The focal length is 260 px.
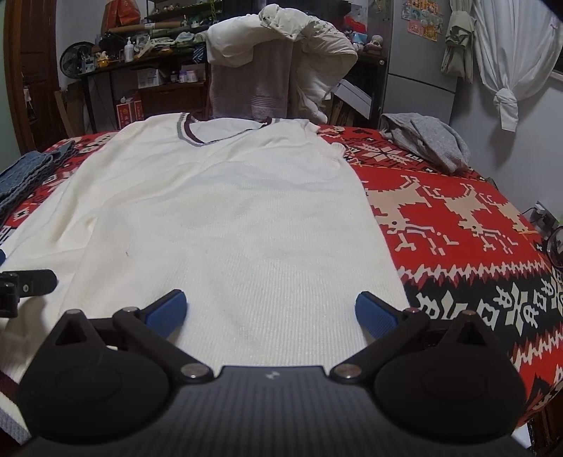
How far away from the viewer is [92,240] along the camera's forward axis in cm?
19.0

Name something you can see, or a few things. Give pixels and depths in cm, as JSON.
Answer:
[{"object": "red patterned cloth", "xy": [457, 228], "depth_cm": 23.2}, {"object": "sweater", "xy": [229, 218], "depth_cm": 22.0}, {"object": "crumpled grey garment", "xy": [429, 140], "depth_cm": 36.1}]

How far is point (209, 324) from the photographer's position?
0.460 ft

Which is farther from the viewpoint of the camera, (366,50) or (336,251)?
(366,50)

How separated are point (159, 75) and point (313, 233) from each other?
6.066ft

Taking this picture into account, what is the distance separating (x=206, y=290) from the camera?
0.16 metres

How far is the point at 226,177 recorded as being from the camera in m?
0.28

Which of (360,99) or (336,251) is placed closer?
(336,251)

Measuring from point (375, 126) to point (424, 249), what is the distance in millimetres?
1477

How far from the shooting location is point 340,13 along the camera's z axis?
1.34 m

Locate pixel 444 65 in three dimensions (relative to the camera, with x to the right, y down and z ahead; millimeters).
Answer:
(1023, -977, 1050)

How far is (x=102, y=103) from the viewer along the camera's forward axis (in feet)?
6.02

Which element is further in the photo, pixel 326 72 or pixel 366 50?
pixel 366 50

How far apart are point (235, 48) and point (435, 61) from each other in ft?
4.05

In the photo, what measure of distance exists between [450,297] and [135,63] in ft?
6.74

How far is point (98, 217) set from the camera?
21.7 centimetres

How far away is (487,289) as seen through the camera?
0.536 feet

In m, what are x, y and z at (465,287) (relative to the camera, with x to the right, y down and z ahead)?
(0.159, 0.047, 0.168)
